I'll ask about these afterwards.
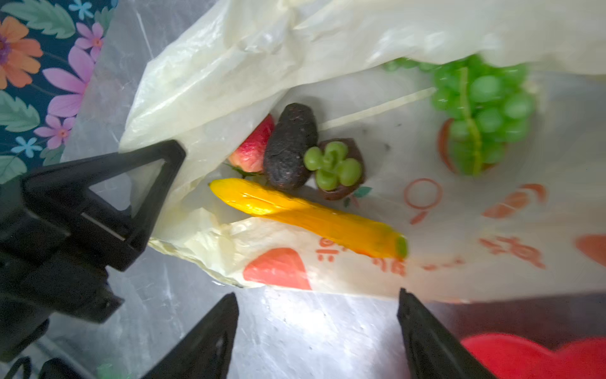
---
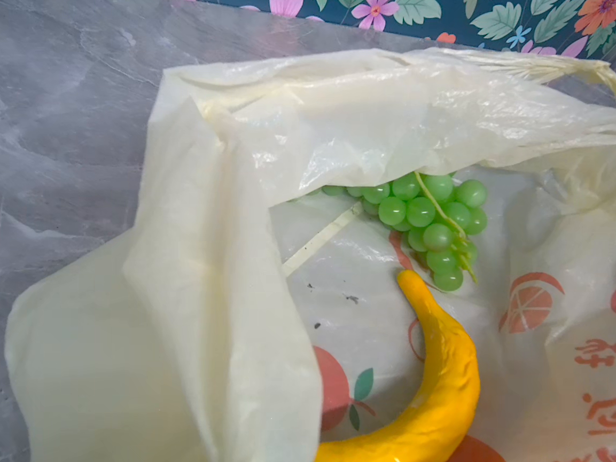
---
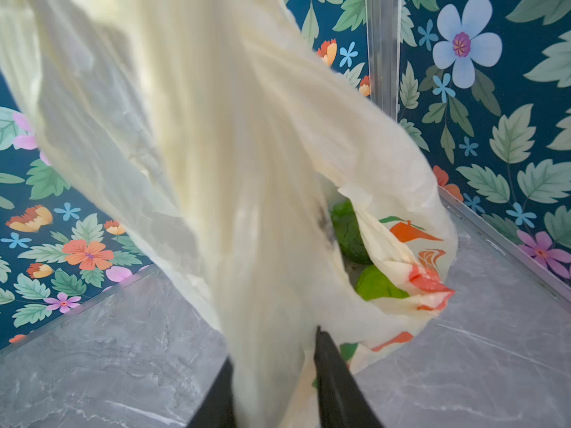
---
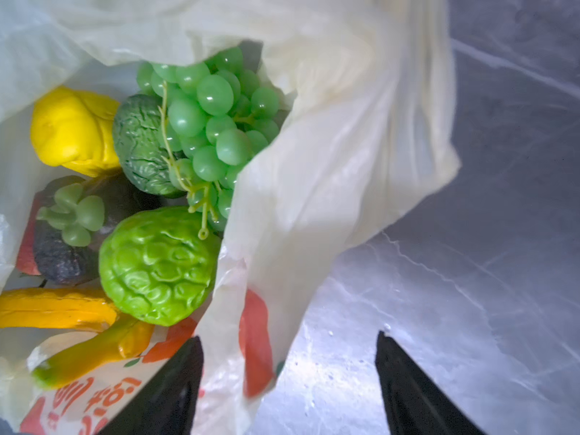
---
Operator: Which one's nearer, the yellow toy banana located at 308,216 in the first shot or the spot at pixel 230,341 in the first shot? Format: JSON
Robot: {"answer": "spot at pixel 230,341 in the first shot"}
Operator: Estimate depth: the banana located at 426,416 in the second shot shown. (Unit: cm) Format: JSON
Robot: {"answer_cm": 18.5}
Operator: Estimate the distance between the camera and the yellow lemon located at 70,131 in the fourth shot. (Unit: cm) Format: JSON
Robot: {"answer_cm": 16.1}
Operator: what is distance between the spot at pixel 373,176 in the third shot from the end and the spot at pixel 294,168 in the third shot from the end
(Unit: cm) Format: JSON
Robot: {"answer_cm": 5.5}
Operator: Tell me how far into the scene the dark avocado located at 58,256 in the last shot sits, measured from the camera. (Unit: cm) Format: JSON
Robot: {"answer_cm": 17.7}
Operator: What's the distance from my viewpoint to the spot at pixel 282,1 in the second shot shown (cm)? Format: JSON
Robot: {"answer_cm": 43.9}
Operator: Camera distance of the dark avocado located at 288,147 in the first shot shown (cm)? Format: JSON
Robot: {"answer_cm": 20.2}
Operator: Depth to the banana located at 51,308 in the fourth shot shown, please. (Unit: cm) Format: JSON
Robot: {"answer_cm": 18.5}
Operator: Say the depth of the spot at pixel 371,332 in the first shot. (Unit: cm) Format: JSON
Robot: {"answer_cm": 21.1}
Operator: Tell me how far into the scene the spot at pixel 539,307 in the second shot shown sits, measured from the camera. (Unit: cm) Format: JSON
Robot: {"answer_cm": 22.6}
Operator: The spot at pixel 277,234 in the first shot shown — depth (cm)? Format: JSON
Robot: {"answer_cm": 18.5}
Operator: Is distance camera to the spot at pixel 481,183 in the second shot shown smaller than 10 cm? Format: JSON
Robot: {"answer": false}
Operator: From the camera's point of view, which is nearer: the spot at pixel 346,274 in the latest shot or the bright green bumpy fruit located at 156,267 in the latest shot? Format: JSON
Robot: {"answer": "bright green bumpy fruit located at 156,267 in the latest shot"}
